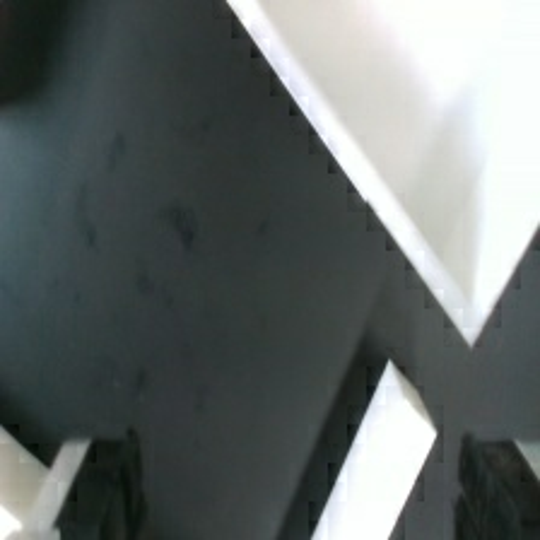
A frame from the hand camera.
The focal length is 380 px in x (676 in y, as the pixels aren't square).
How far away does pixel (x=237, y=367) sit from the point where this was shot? About 23.0 centimeters
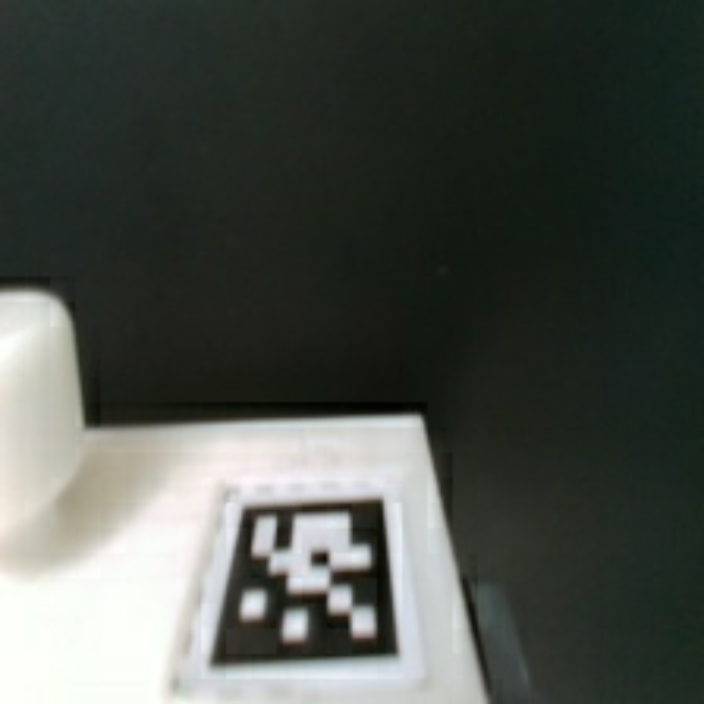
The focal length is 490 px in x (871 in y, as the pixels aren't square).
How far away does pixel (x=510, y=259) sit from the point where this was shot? About 9.9 centimeters
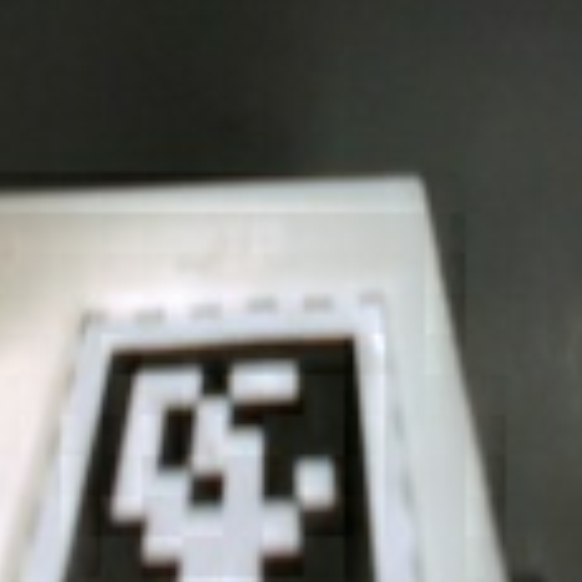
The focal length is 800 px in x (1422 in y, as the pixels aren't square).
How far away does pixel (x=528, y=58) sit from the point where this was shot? About 12.9 centimeters
